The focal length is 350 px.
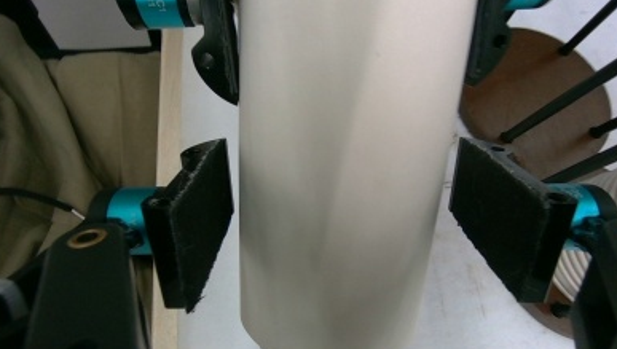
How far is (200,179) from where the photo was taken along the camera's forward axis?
0.075m

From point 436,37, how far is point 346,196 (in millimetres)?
37

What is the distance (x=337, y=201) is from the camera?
75 mm

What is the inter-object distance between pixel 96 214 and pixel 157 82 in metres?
0.286

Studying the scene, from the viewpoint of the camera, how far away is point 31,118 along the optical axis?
27.1 cm

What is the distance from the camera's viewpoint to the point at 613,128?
0.212 meters

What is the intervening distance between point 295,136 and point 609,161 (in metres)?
0.151

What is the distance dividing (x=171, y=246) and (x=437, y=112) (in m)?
0.061

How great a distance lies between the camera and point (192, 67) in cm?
22.7

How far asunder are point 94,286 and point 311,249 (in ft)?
0.141

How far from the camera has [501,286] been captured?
0.196 metres

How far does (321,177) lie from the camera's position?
0.242ft

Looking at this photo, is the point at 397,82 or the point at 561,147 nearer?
the point at 397,82

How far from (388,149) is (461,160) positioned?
0.089ft

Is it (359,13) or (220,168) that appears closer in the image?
(359,13)

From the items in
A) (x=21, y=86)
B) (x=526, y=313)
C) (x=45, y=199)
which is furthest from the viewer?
(x=21, y=86)

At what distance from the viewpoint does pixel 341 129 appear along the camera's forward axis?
2.77 inches

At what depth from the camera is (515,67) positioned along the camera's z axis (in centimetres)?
23.7

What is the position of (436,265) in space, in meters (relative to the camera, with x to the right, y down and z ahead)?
(0.073, 0.052, 0.197)

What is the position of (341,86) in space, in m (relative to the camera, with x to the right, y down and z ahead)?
(0.007, -0.017, 0.068)

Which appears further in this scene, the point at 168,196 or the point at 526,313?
the point at 526,313

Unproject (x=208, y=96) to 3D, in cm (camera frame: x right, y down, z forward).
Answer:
(-6.3, -4.9, 22.0)

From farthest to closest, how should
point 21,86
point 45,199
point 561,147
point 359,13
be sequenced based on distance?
point 21,86
point 45,199
point 561,147
point 359,13
